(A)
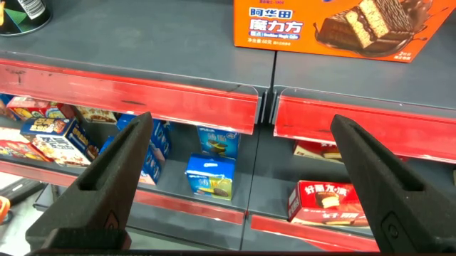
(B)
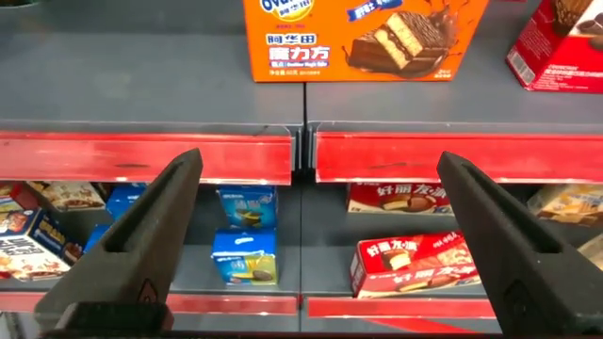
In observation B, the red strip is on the right.
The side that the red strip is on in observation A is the left.
